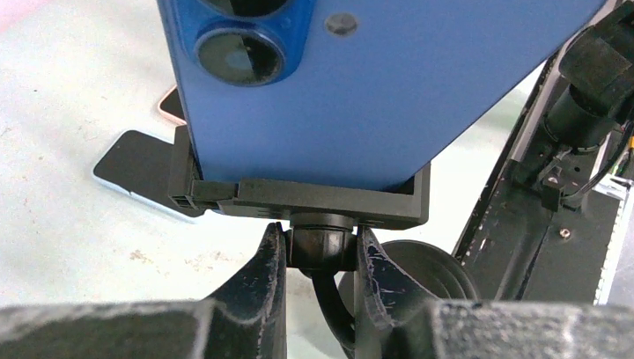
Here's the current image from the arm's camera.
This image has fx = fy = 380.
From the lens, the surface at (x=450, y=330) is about 0.031 m away.
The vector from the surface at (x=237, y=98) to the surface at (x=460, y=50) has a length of 0.046 m.
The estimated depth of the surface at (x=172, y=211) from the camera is 0.399 m.
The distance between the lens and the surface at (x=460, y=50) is 0.067 m.
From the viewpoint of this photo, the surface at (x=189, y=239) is 0.391 m away.
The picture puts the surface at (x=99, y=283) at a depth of 0.372 m.
